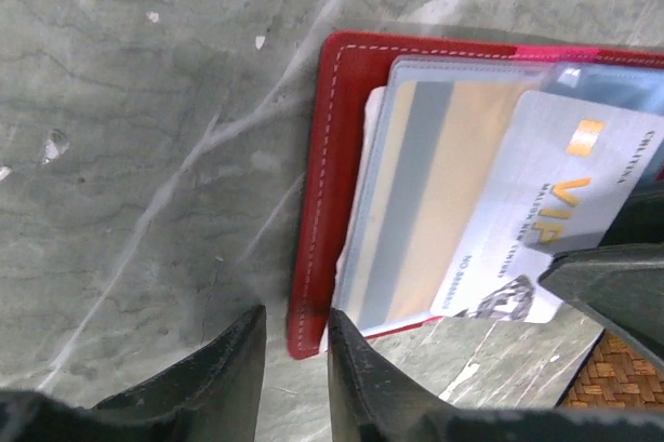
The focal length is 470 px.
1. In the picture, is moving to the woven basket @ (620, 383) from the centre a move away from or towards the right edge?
towards
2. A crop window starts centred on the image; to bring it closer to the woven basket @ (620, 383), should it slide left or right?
right
